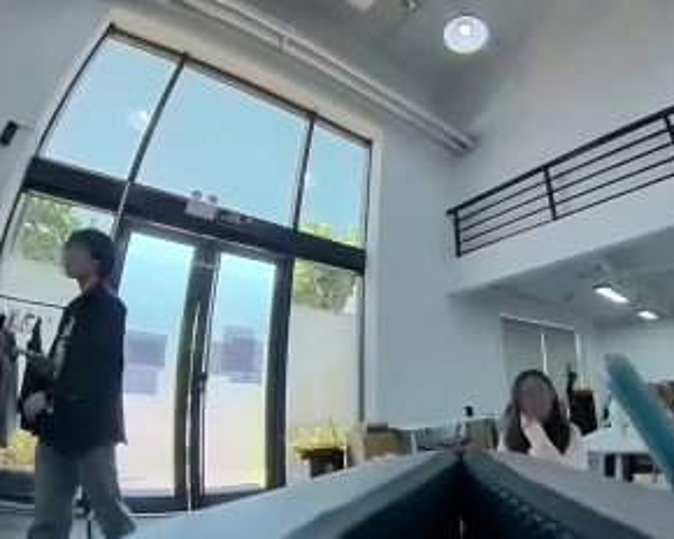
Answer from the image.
- How far into the scene is the surface at 631,214, counting from the camera?
- ~2.52 meters
- If you stretched a string from the surface at 226,219 straight to the surface at 512,156, how long would it be?
- ~3.44 meters
- what is distance of the surface at 456,391 to the camera
- ~4.03 meters
- distance from camera to the surface at 226,219?
- ~3.54 meters
- Please estimate how far the surface at 398,444 lies from the surface at 631,214.
- ~3.23 meters
- What's the depth of the surface at 621,147 in this frame?
- ~2.72 meters
